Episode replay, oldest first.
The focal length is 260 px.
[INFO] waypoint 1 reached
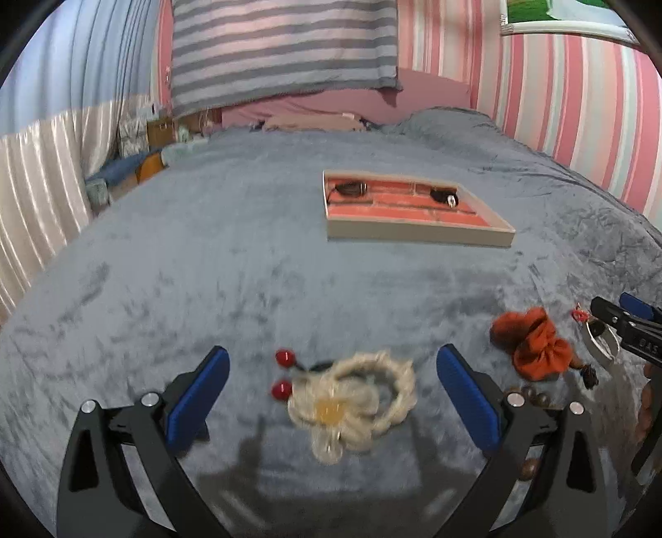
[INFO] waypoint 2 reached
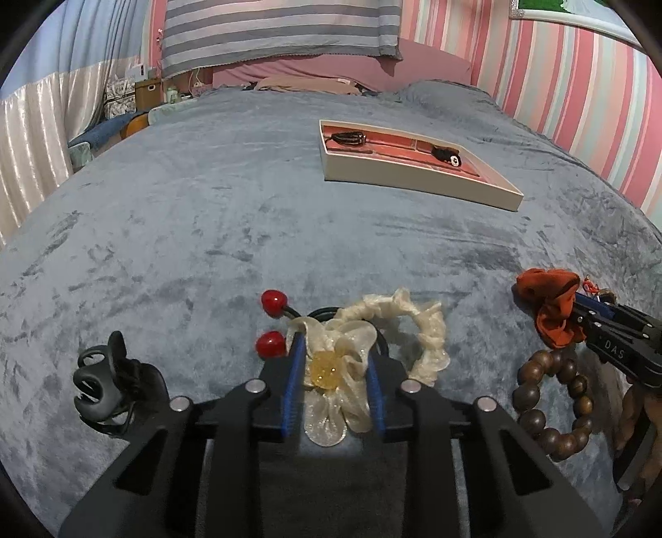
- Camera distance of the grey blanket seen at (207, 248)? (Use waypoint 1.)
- Close to 0.331 meters.
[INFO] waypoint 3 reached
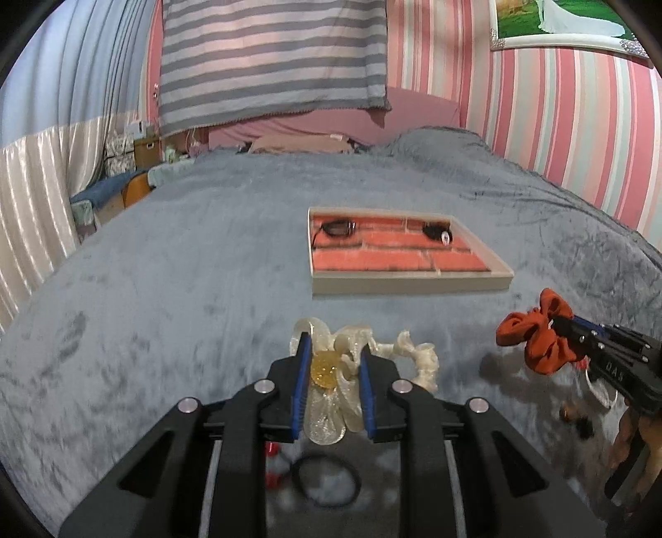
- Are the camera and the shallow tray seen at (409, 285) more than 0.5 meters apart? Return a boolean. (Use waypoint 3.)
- False
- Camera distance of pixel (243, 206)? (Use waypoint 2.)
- Estimated at 0.237 meters.
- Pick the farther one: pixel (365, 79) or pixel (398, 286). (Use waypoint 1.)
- pixel (365, 79)
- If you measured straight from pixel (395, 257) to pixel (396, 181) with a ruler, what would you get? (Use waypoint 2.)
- My estimate is 0.149 meters.
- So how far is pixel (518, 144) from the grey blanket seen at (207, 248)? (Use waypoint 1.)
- About 1.689 meters.
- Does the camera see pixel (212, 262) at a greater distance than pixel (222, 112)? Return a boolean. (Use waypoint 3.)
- False
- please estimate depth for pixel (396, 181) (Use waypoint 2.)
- Depth: 0.305 meters.
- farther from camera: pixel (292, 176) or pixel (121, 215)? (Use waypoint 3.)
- Pixel (292, 176), by depth.
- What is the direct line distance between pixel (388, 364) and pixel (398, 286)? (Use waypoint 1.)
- I get 0.129 meters.
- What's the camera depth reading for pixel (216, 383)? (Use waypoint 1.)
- Roughly 0.091 meters.
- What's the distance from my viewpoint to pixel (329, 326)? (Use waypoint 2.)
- Maybe 0.131 meters.
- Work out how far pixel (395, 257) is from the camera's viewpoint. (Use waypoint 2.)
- It's roughly 0.203 meters from the lens.
